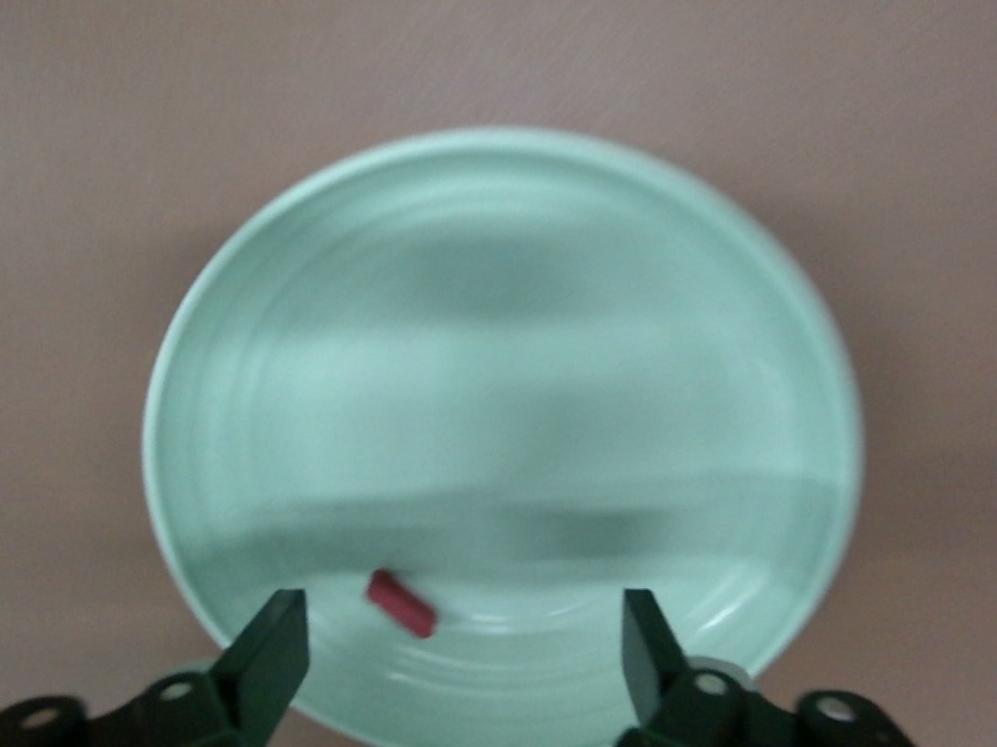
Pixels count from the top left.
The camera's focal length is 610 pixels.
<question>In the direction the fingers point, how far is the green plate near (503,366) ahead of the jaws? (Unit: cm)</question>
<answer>1.8</answer>
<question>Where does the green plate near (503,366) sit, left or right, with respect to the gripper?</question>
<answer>right</answer>
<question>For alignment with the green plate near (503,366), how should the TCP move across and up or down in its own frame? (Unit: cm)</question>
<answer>right 1.0, up 6.5</answer>
